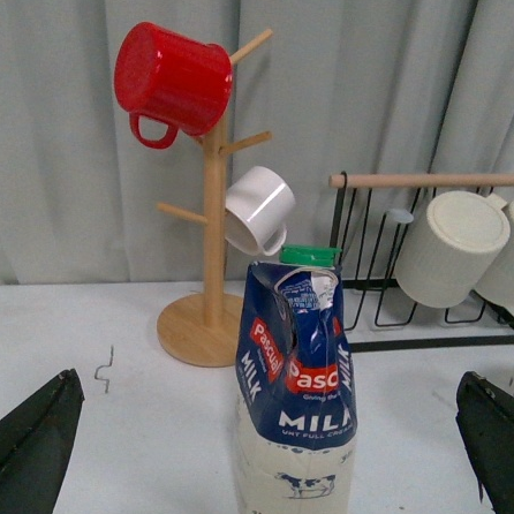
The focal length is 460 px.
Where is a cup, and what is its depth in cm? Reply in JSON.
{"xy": [171, 77], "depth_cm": 32.6}
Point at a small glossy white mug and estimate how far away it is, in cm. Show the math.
Position in the image: (461, 233)
Edges: (412, 297), (484, 198)
Size in the image = √((484 - 412)² + (297 - 198)²) = 122 px
Actual size ≈ 11.5 cm
Distance = focal length · actual size / size in the image = 460 · 11.5 / 122 = 43.4 cm
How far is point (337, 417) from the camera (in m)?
0.24
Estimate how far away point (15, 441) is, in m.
0.07
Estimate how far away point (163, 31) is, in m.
0.33
